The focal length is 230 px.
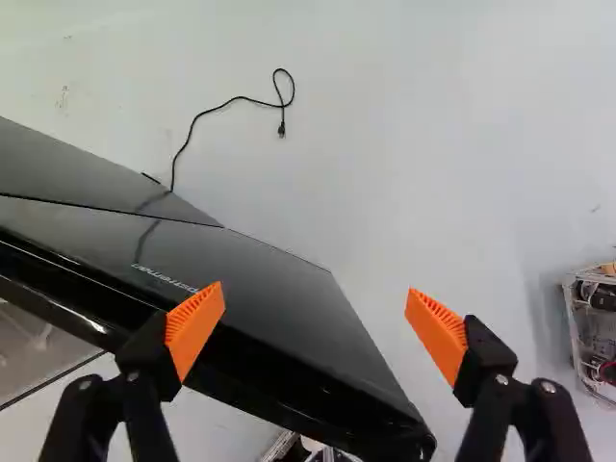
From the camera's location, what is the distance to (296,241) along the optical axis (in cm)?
96.7

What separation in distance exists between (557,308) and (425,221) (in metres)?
0.701

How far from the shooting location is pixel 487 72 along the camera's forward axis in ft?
3.166

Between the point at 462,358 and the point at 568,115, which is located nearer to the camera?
the point at 462,358

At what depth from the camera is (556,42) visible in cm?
95.1

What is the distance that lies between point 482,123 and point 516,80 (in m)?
0.245

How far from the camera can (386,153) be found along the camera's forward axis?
97.6cm

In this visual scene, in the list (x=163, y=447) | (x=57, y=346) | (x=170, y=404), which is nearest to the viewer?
(x=163, y=447)

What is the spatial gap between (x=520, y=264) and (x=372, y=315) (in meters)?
0.678

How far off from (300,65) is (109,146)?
2.914ft

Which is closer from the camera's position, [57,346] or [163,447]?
[163,447]

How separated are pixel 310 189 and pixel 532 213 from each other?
3.170ft

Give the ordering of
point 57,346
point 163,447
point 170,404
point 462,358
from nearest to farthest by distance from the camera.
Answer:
point 163,447 < point 462,358 < point 57,346 < point 170,404

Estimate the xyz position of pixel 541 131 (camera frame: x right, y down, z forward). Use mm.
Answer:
(972, -481, 968)

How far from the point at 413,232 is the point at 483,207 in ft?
1.063

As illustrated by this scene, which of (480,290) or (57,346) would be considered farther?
(480,290)

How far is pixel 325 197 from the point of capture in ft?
3.193

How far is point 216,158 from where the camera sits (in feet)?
3.176

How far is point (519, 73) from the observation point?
0.961m

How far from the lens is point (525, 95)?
3.161 ft

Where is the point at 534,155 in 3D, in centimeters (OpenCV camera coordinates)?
(94.1, -37.6, 97.2)

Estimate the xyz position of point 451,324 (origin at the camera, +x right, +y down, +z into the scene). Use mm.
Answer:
(81, 49, 137)

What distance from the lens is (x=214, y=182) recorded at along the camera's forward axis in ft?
3.176
